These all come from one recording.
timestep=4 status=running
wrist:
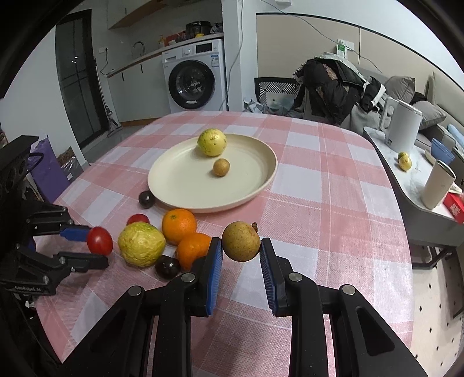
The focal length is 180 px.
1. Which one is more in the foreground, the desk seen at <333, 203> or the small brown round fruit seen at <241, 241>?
the small brown round fruit
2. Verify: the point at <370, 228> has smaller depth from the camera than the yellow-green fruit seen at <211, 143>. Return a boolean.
true
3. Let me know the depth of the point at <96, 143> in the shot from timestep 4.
1897 mm
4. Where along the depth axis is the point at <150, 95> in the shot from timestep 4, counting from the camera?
1801 mm
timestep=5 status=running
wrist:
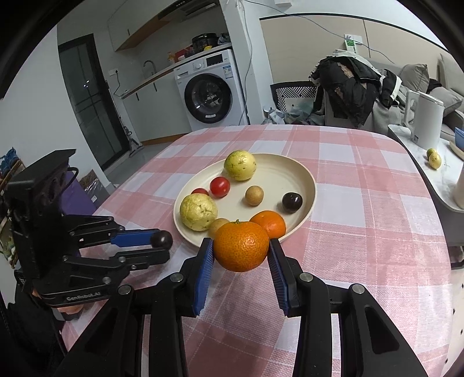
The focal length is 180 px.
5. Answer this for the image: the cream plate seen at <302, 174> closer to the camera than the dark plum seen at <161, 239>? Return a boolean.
false
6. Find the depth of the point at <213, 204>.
209 mm
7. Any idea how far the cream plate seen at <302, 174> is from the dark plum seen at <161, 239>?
198 mm
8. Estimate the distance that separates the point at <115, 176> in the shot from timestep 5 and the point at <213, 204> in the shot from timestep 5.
2432 mm
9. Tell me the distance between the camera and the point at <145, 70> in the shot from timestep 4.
1540 mm
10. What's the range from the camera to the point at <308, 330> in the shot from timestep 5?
42 mm
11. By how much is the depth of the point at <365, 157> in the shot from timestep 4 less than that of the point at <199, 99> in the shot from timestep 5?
1305 mm
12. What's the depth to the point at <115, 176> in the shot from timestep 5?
1954 mm
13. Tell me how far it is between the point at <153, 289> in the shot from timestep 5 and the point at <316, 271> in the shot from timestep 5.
145 mm
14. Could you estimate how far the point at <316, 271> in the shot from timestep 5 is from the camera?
151 mm
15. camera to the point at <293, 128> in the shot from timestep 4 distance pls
390 mm
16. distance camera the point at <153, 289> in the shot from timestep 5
66 mm
